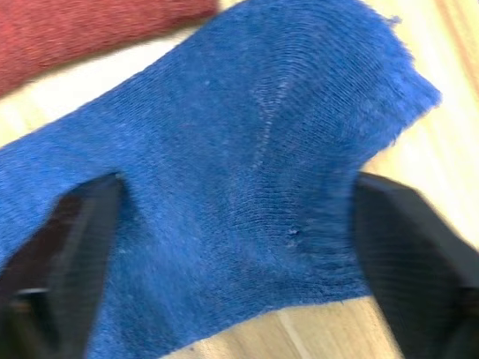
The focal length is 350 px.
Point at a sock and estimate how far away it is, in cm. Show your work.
Pixel: (240, 138)
Endpoints: (134, 77), (211, 334)
Size in pixels = sqrt((211 - 134)^2 + (334 - 77)^2) = 268 px
Real size: about 7.9 cm
Depth = focal length * real size / size in pixels = 350 * 7.9 / 268 = 10.3 cm
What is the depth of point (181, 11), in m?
0.098
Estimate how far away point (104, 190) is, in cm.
8.9
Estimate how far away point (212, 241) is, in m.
0.101
